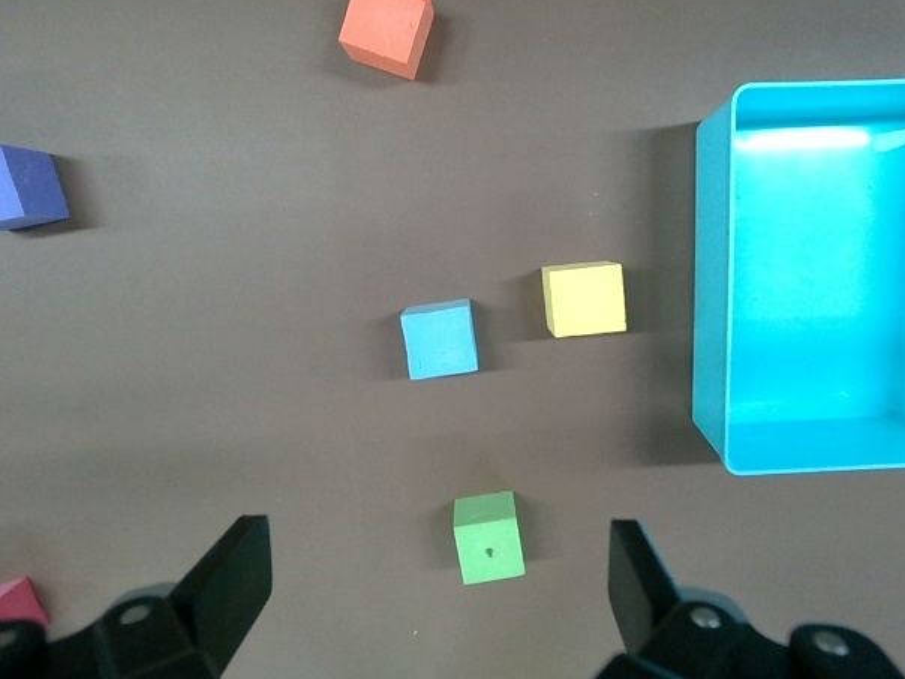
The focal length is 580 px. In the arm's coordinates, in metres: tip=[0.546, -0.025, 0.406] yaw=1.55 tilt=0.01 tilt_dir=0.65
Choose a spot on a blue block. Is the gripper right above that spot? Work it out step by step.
Blue block: at (438, 330)
Spot straight below the gripper: (464, 340)
Offset right in the picture ≈ -0.022 m
Offset up in the picture ≈ 0.009 m
Picture right, in the arm's axes = (cos(yaw), sin(yaw)) = (cos(1.55), sin(1.55)) = (0.021, 1.000)
Picture up, in the arm's axes = (-sin(yaw), cos(yaw)) = (-1.000, 0.021)
Move = offset right × picture right + offset up × picture up = -0.022 × (0.021, 1.000) + 0.009 × (-1.000, 0.021) = (-0.009, -0.022) m
Goal = tip + move = (0.546, -0.025) + (-0.009, -0.022) = (0.537, -0.047) m
Distance to move = √((-0.009)² + (-0.022)²) = 0.024 m
Lined up (within 0.02 m)? 0.024 ≥ 0.02, so no
